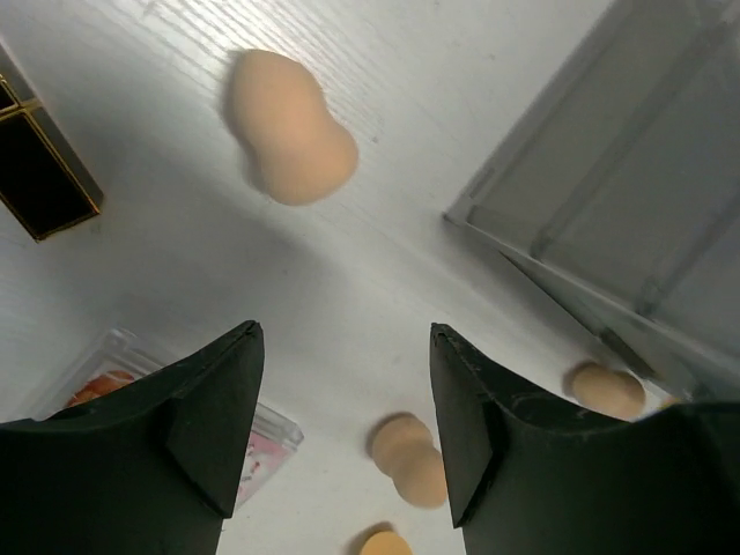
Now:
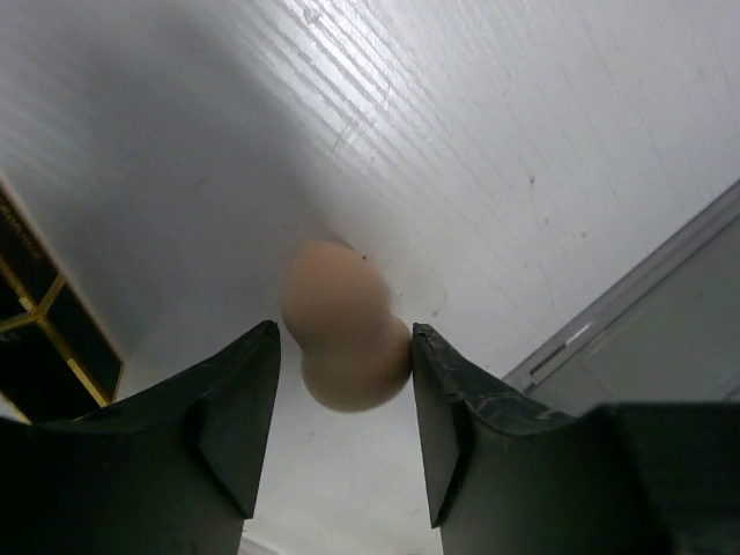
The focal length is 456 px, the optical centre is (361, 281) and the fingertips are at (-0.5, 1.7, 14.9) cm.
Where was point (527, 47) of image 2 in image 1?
out of view
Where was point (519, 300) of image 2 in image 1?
[445, 123]
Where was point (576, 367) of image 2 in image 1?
[507, 187]
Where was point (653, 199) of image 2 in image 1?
[543, 21]
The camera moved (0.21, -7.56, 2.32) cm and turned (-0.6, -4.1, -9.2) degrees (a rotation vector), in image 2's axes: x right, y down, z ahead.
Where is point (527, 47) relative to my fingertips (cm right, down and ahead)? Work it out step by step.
Same point in image 1: out of view, so can't triangulate
Estimated depth: about 13.7 cm
Right of the camera = (x - centre x) * depth / focal length = (527 - 361) * 13.7 / 456 = 5.0 cm
Down from the camera = (y - centre y) * depth / focal length = (47 - 281) * 13.7 / 456 = -7.0 cm
From the fingertips = (right, down, depth) - fingertips = (5.0, -7.0, 13.7) - (-0.5, 1.7, 14.9) = (5.5, -8.7, -1.2) cm
Between the fingers? no
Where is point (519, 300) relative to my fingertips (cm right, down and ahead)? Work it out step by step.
Same point in image 1: (445, 123)
Lens distortion: small
With the camera's turn undone = (445, 123) rotated by (0.6, 4.1, 9.2) degrees = (505, 133)
Shift in y = 133 - 300 = -167 px
Pixels from centre = 133 - 281 = -148 px
Depth = (focal length * move down - pixels from centre * move ahead) / shift = (456 * (-7.56) - (-148) * 2.32) / (-167) = (-3447.36 - (-343.36)) / (-167) = -3104 / (-167) = 18.6 cm
Right of the camera = (x - centre x) * depth / focal length = (519 - 361) * 18.6 / 456 = 6.4 cm
Down from the camera = (y - centre y) * depth / focal length = (300 - 281) * 18.6 / 456 = 0.8 cm
From the fingertips = (right, down, depth) - fingertips = (6.4, 0.8, 18.6) - (-0.5, 1.7, 14.9) = (6.9, -0.9, 3.7) cm
Between the fingers? no
